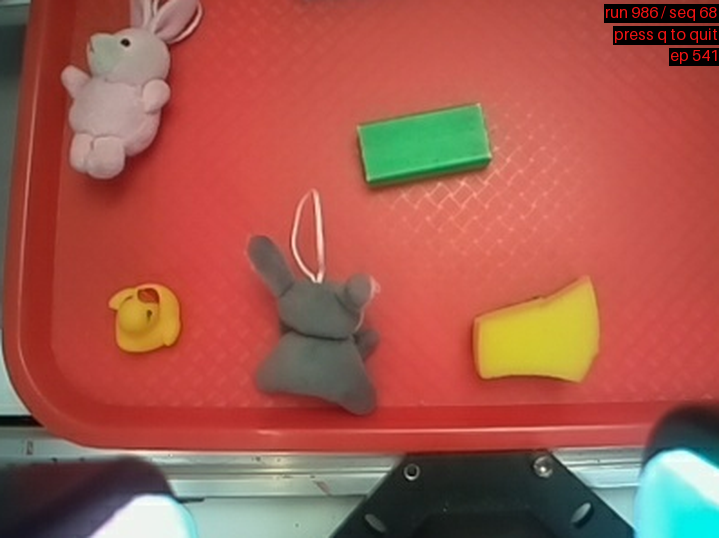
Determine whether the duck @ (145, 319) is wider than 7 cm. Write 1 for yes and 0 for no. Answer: 0
